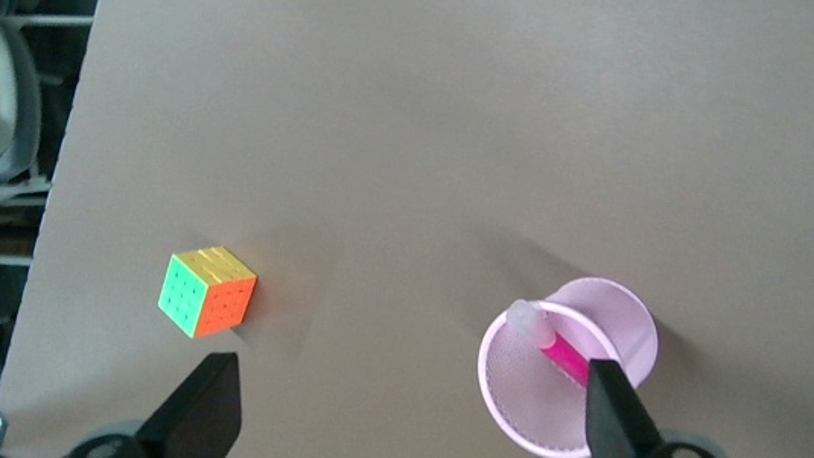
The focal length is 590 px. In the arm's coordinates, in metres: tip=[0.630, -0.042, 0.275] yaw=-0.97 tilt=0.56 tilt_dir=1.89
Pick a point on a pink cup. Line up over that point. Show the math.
Pink cup: at (604, 308)
Going straight down, the gripper lands at: (645, 276)
Error right in the image: about -0.017 m
Error up in the image: about -0.015 m
Image right, in the arm's axes = (cos(yaw), sin(yaw)) = (cos(-0.97), sin(-0.97)) = (0.565, -0.825)
Image up, in the arm's axes = (-sin(yaw), cos(yaw)) = (0.825, 0.565)
Move = error right * image right + error up * image up = -0.017 * (0.565, -0.825) + (-0.015) * (0.825, 0.565) = (-0.022, 0.006) m
Target = tip + move = (0.630, -0.042) + (-0.022, 0.006) = (0.608, -0.036) m
Distance to move = sqrt((-0.022)^2 + 0.006^2) = 0.023 m
Lined up already (within 0.02 m)? 0.023 >= 0.02, so no
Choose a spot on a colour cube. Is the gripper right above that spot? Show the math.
Colour cube: at (207, 291)
Going straight down, the gripper lands at: (645, 276)
Error right in the image: about -0.383 m
Error up in the image: about -0.025 m
Image right, in the arm's axes = (cos(yaw), sin(yaw)) = (cos(-0.97), sin(-0.97)) = (0.565, -0.825)
Image up, in the arm's axes = (-sin(yaw), cos(yaw)) = (0.825, 0.565)
Move = error right * image right + error up * image up = -0.383 * (0.565, -0.825) + (-0.025) * (0.825, 0.565) = (-0.237, 0.302) m
Target = tip + move = (0.630, -0.042) + (-0.237, 0.302) = (0.393, 0.260) m
Distance to move = sqrt((-0.237)^2 + 0.302^2) = 0.384 m
Lined up (within 0.02 m)? 0.384 >= 0.02, so no
